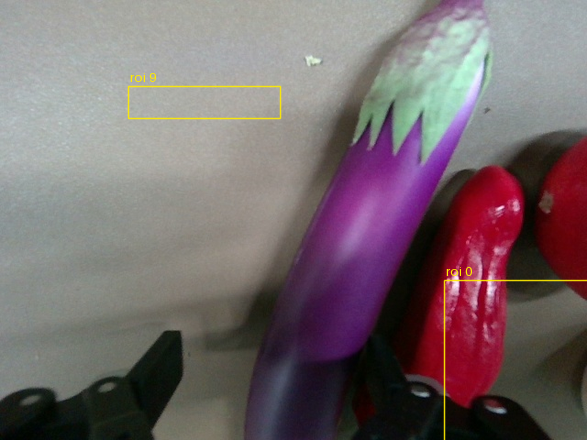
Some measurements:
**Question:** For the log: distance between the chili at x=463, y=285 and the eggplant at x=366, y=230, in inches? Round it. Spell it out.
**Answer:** two inches

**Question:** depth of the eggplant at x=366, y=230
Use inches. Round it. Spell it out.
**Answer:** five inches

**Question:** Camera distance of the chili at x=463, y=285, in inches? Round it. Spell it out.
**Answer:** five inches

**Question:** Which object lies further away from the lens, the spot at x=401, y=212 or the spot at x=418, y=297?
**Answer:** the spot at x=418, y=297

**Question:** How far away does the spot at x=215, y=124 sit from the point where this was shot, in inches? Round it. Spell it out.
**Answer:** five inches

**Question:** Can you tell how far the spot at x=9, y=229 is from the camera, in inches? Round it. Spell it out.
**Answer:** six inches

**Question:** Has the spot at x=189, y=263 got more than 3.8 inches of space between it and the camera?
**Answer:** yes

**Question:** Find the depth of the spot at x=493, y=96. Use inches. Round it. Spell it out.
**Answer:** six inches

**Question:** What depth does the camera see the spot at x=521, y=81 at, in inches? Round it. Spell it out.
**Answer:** six inches

